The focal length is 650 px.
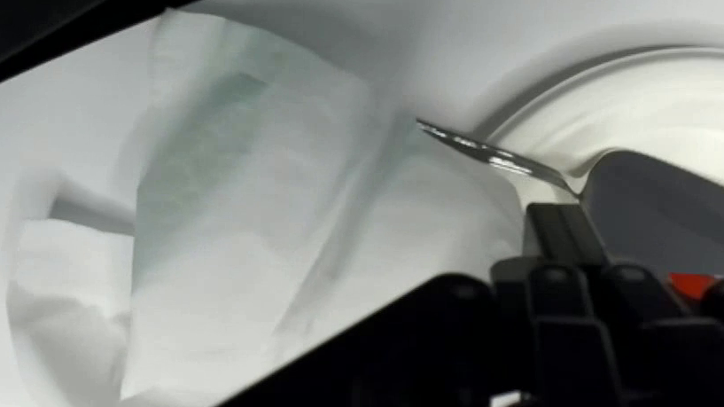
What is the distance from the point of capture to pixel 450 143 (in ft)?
0.783

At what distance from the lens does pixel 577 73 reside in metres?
0.244

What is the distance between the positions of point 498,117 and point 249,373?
130mm

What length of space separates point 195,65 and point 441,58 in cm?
8.9

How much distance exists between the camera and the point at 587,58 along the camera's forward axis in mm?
244

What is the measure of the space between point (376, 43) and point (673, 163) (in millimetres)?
128

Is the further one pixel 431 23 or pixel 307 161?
pixel 431 23

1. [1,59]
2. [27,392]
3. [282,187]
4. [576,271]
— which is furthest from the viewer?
[27,392]

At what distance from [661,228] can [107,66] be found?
214mm

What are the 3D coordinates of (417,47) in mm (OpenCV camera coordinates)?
(21, -59, 243)

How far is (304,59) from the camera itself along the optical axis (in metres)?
0.231

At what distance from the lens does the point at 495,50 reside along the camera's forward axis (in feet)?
0.799

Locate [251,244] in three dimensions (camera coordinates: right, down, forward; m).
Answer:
(-0.036, 0.013, 0.219)

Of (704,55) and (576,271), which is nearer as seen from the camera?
(576,271)

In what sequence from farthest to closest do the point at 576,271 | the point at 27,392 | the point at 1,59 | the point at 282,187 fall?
the point at 27,392, the point at 1,59, the point at 282,187, the point at 576,271

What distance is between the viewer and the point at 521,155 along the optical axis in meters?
0.236

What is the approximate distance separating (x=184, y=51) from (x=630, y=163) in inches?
6.77

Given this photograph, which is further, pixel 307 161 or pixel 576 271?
pixel 307 161

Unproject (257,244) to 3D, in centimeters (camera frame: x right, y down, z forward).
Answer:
(-3.4, 1.3, 21.9)

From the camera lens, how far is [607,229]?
0.237 m

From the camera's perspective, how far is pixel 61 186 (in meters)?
0.251

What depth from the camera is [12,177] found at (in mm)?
251
